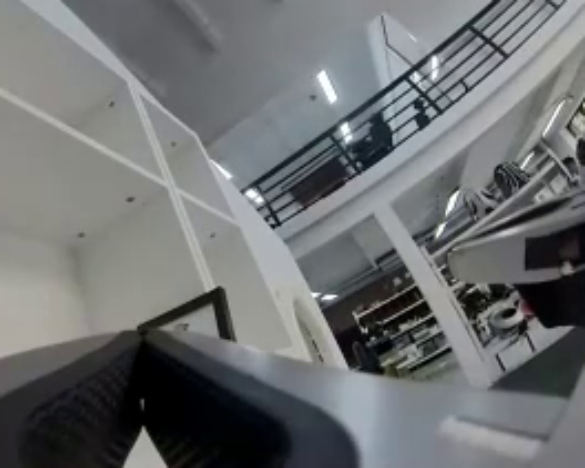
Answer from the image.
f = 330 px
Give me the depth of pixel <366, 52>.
5.4 metres
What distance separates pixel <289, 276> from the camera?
2.2 metres
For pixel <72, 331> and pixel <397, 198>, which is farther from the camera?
pixel <397, 198>
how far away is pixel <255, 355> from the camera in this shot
0.1 metres
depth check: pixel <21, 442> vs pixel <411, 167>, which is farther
pixel <411, 167>
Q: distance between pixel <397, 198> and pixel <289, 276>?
2.6 metres
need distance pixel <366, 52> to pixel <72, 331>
6.1 metres
